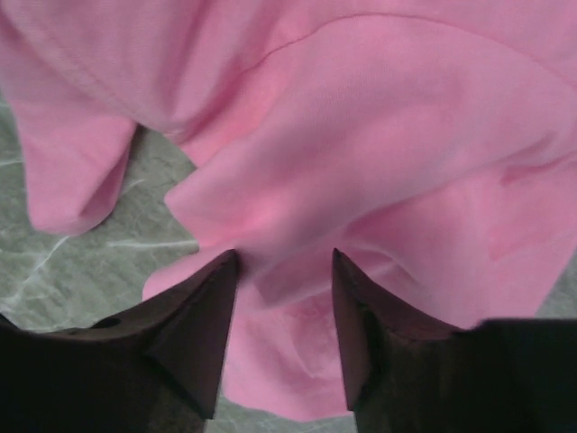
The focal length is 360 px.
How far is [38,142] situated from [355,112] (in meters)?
0.148

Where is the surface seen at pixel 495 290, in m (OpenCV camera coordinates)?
(0.100, 0.038, 0.175)

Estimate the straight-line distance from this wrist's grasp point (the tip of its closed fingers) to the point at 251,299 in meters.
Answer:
0.032

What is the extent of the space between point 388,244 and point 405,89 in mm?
64

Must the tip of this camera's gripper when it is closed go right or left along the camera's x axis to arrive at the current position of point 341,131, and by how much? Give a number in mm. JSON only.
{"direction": "right", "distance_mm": 20}

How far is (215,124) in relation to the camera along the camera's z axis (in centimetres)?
14.8

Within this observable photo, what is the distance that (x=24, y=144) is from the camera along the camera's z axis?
166 mm

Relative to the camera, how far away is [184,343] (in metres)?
0.082

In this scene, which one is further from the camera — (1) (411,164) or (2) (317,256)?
(2) (317,256)

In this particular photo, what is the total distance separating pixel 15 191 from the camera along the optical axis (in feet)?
0.620

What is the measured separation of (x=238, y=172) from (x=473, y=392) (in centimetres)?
11.1

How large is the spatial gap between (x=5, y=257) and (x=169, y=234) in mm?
107

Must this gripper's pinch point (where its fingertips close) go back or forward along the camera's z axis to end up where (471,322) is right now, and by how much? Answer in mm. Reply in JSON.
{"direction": "forward", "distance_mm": 25}

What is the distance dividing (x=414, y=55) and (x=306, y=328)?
0.157 metres

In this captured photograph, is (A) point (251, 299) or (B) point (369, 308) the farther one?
(A) point (251, 299)

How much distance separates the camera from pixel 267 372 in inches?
8.78

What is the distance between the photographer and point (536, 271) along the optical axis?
179 mm

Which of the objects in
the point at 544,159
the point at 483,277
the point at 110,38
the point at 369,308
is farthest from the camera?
the point at 483,277

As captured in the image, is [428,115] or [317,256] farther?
[317,256]

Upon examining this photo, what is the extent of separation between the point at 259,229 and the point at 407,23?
0.090 metres

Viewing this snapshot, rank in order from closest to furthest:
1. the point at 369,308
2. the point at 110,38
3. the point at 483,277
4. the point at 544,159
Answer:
1. the point at 369,308
2. the point at 110,38
3. the point at 544,159
4. the point at 483,277

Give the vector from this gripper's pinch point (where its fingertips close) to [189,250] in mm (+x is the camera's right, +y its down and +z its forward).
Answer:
(-53, 1, 46)

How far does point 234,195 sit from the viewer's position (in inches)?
5.63

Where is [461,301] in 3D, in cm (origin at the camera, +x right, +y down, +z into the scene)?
(7.7, 4.0, 16.3)

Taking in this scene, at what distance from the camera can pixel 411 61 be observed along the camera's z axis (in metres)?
0.105

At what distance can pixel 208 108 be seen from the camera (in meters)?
0.138

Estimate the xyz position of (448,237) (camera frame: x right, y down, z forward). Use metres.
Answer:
(0.063, 0.009, 0.146)
